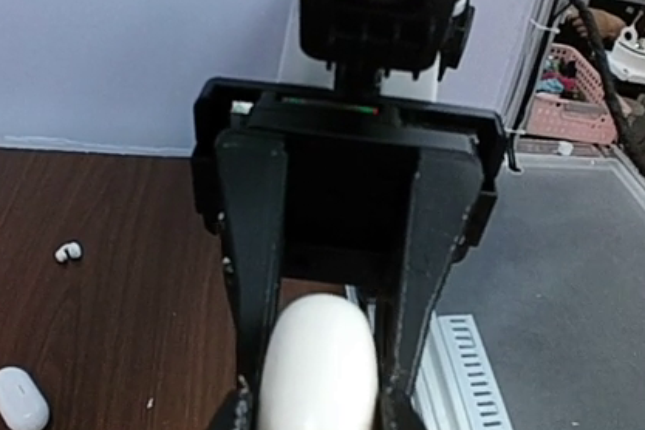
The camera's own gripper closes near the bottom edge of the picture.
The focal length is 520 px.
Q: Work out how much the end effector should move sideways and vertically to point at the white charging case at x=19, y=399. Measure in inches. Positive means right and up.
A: [-9.3, -9.5]
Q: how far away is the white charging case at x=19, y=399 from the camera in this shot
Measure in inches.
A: 13.5
